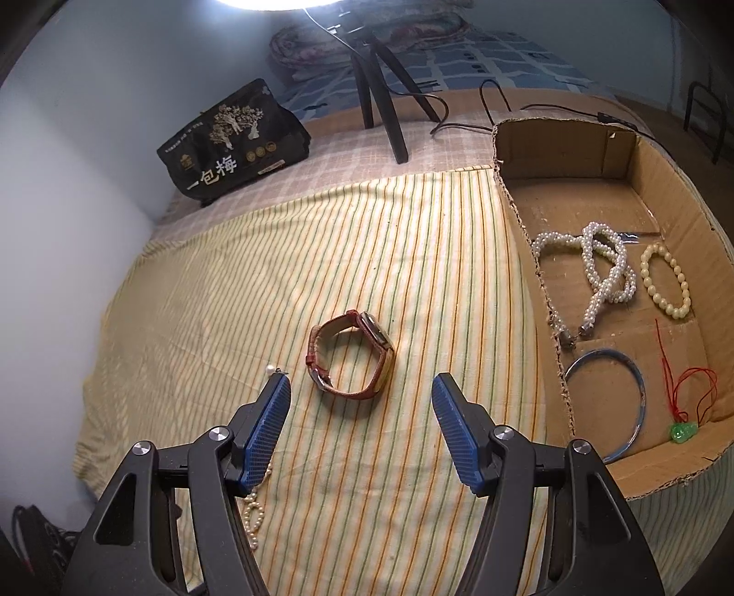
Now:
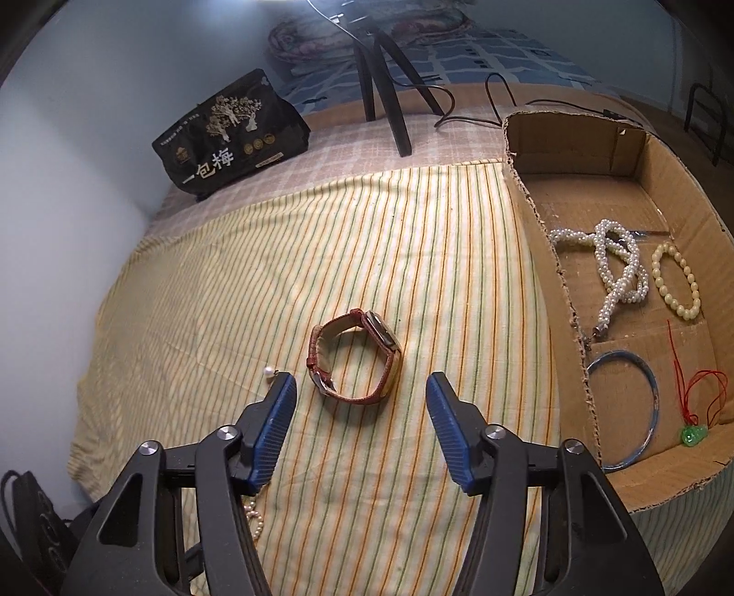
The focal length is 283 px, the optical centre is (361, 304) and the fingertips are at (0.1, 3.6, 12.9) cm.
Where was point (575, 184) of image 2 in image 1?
[566, 187]
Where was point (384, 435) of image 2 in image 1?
[377, 428]
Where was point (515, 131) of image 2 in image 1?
[506, 138]
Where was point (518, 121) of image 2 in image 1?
[508, 128]
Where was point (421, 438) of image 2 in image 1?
[412, 431]
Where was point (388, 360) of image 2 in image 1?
[381, 357]
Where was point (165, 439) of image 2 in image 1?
[171, 436]
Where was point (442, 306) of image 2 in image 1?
[432, 308]
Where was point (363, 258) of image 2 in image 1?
[359, 262]
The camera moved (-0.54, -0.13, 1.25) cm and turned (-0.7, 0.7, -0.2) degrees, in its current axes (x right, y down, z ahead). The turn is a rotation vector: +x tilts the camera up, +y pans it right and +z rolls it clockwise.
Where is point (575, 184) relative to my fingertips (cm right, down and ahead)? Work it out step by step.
Match in image 1: (566, 187)
Lens distortion: too large to triangulate
Estimated depth ≈ 17.8 cm
Right of the camera ≈ 18.9 cm
Down from the camera ≈ -10.6 cm
From the fingertips = (right, down, depth) - fingertips = (18.9, -10.6, 17.8) - (0.1, 3.6, 12.9) = (18.8, -14.2, 4.9) cm
Is that point where the fingertips would close? no
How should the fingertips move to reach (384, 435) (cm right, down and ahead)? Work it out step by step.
Match in image 1: (377, 428)
Lens distortion: small
Without the rotation = (377, 428) rotated by (0.7, -0.7, 0.2) degrees = (373, 424)
Disparity in x = 373 - 384 = -11 px
Pixels from centre = 373 - 361 = 12 px
Depth = (focal length · move right - pixels from centre · move ahead) / disparity = (283 · (-0.54) - 12 · 1.25) / (-11) = (-152.82 - 15) / (-11) = -167.82 / (-11) = 15.3 cm
Right of the camera ≈ 1.3 cm
Down from the camera ≈ 7.7 cm
From the fingertips = (right, down, depth) - fingertips = (1.3, 7.7, 15.3) - (0.1, 3.6, 12.9) = (1.2, 4.1, 2.4) cm
Is that point where the fingertips would close? no
